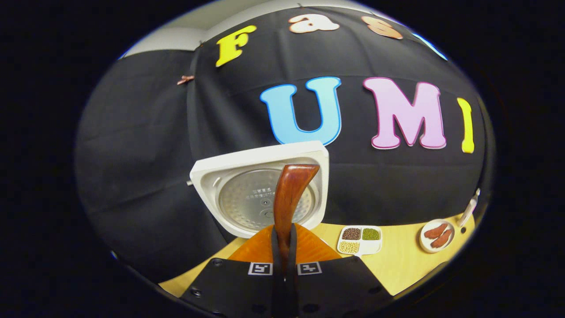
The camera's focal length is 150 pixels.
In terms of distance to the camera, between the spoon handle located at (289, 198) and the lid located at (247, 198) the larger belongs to the lid.
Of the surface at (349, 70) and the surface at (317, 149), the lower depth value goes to the surface at (317, 149).
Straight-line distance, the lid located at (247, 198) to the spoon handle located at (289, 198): sixteen centimetres.
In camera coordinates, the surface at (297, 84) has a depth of forty-eight centimetres.
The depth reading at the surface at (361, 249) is thirty-three centimetres.
